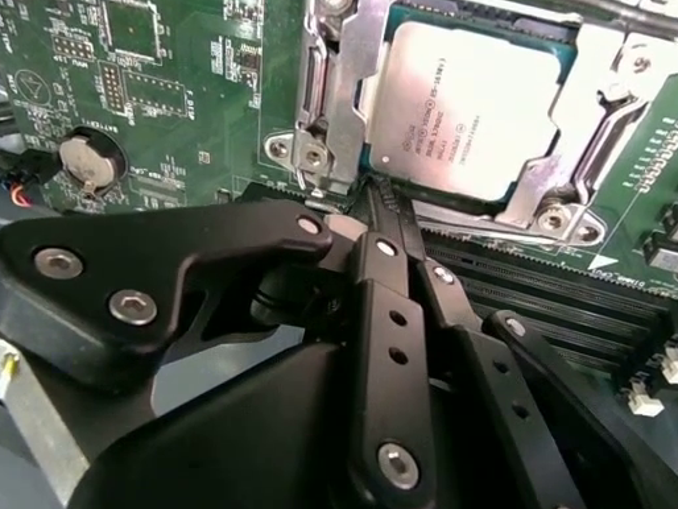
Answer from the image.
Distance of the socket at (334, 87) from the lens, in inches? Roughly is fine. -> about 5 in
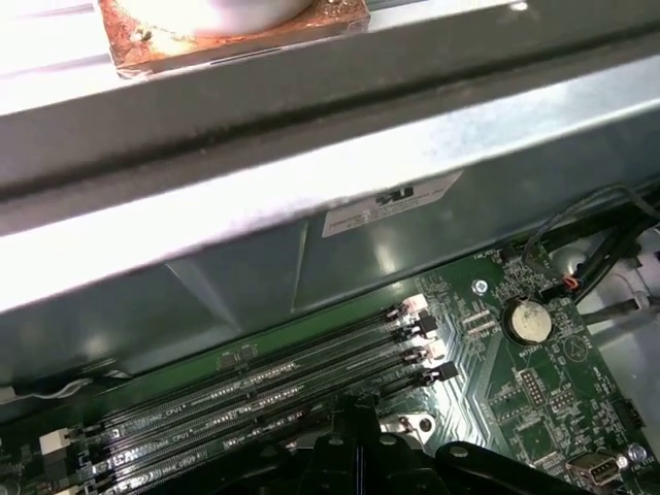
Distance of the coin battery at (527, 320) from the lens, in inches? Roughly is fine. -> about 8 in
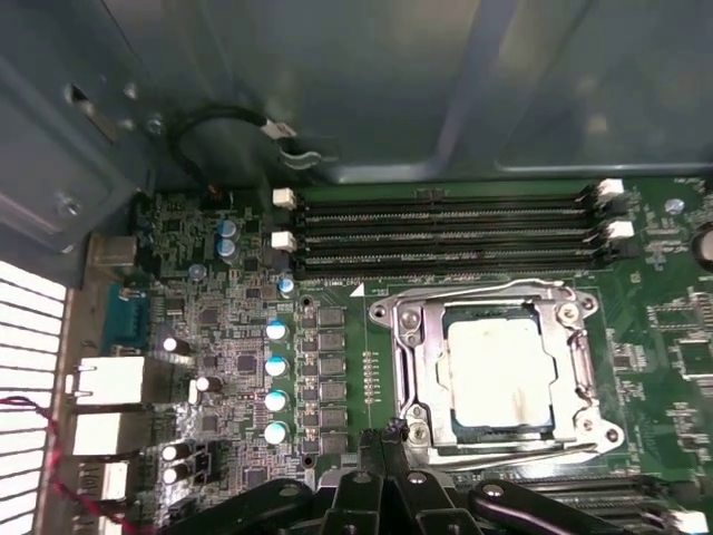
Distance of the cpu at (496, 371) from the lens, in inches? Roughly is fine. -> about 7 in
